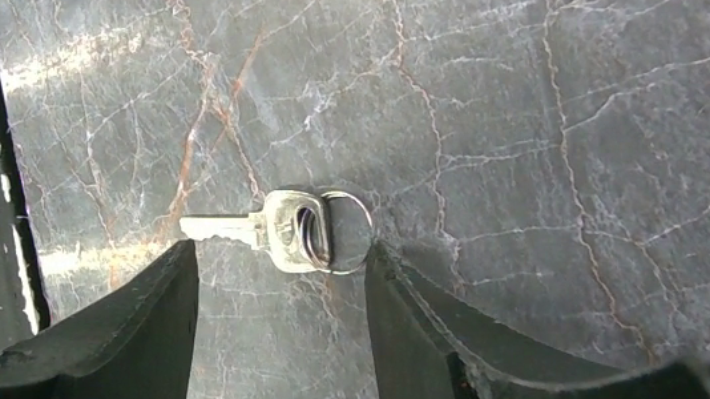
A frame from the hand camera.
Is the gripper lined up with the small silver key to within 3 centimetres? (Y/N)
Y
